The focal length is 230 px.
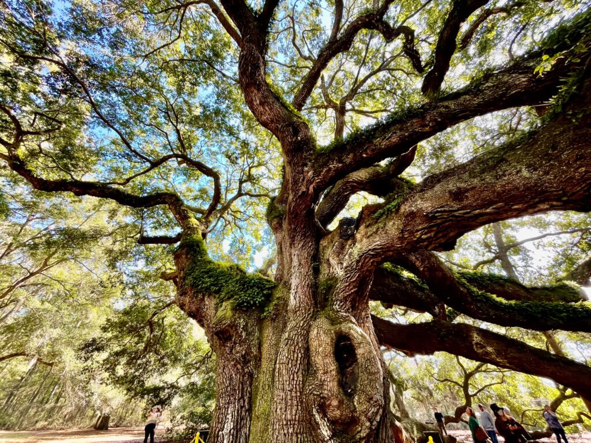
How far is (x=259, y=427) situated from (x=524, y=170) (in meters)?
3.97

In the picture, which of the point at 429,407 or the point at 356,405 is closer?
the point at 356,405

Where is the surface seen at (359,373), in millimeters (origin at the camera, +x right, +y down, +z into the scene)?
(747, 1764, 2711)

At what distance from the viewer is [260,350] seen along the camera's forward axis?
3410mm

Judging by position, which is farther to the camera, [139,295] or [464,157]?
[139,295]

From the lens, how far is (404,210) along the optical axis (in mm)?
3076

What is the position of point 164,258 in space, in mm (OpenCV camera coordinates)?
(-4552, 1291, 8102)

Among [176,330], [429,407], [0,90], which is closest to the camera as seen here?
[0,90]

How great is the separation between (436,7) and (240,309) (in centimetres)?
890

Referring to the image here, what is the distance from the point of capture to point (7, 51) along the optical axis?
5.11m

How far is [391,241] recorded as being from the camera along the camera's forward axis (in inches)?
122

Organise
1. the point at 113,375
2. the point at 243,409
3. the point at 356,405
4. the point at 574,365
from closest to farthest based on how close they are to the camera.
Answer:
the point at 356,405
the point at 243,409
the point at 574,365
the point at 113,375

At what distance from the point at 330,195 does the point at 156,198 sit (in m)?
4.62

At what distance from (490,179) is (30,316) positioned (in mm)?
22056

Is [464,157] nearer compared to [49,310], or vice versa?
[464,157]

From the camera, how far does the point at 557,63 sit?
2463mm

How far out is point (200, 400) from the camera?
845 centimetres

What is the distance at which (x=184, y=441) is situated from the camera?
7.68 metres

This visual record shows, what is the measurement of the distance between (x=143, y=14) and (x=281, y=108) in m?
5.21

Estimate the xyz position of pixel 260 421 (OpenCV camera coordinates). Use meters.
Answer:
(-0.41, 2.37, 2.76)

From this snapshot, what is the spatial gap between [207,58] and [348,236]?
255 inches

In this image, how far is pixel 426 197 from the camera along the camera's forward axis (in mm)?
2922

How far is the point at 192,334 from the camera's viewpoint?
34.0 ft
